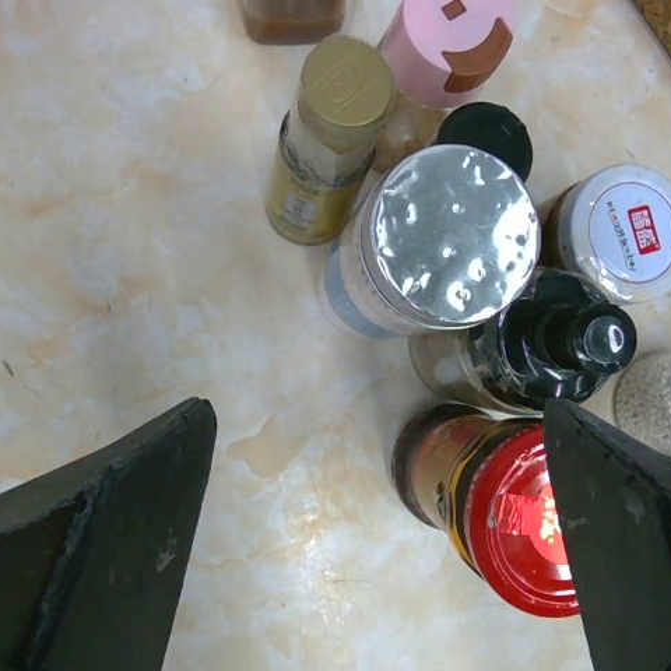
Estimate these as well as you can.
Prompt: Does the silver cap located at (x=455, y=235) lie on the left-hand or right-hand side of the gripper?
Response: Right.

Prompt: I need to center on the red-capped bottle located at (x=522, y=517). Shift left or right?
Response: Going by the photo, right.

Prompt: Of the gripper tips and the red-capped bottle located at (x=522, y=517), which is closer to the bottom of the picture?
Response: The red-capped bottle located at (x=522, y=517) is closer to the bottom edge than the gripper tips.

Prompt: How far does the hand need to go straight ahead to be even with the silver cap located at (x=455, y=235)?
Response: I'd say 0.064 m.

